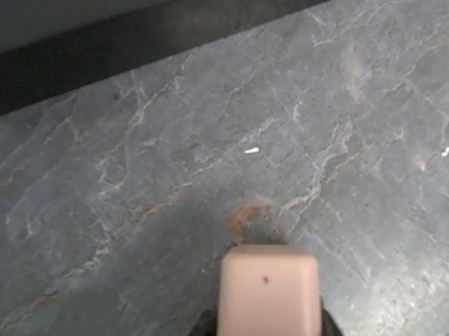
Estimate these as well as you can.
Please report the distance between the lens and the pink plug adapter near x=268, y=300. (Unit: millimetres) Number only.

76

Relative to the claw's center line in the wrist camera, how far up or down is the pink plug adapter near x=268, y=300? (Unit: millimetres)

up 23

